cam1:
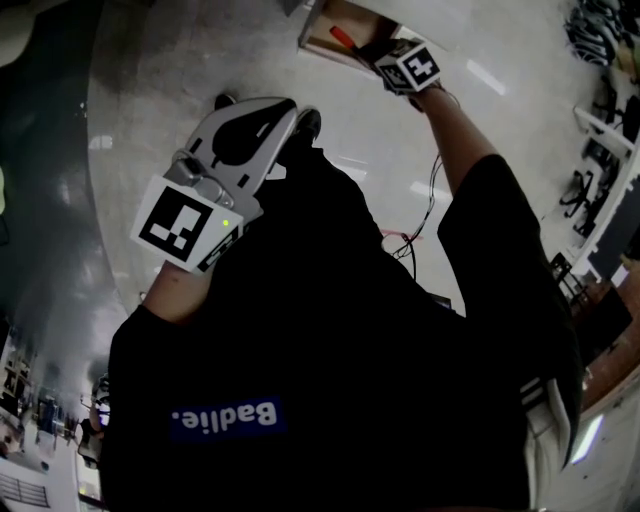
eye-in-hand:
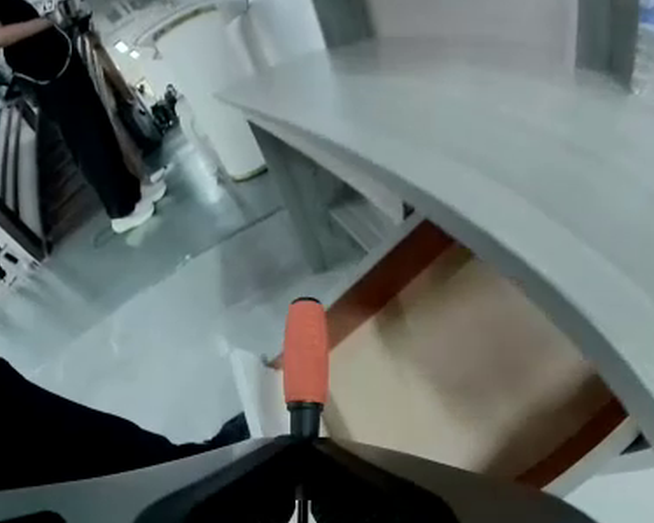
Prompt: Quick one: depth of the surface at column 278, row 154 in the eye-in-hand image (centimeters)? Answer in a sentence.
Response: The range from the camera to the surface at column 278, row 154 in the eye-in-hand image is 79.4 cm.

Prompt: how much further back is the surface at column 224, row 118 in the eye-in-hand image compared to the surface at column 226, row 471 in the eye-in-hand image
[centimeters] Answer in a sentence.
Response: The depth gap between the surface at column 226, row 471 in the eye-in-hand image and the farther surface at column 224, row 118 in the eye-in-hand image is 101.3 cm.

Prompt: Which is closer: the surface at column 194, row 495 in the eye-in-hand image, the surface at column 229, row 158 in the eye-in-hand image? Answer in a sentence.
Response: Of the two, the surface at column 194, row 495 in the eye-in-hand image and the surface at column 229, row 158 in the eye-in-hand image, the one nearest the camera is the surface at column 194, row 495 in the eye-in-hand image.

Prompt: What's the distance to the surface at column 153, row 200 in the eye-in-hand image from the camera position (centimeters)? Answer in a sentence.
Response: The surface at column 153, row 200 in the eye-in-hand image has a depth from the camera of 145.4 cm.

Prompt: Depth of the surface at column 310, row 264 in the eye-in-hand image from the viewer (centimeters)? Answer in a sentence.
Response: The range from the camera to the surface at column 310, row 264 in the eye-in-hand image is 98.1 cm.

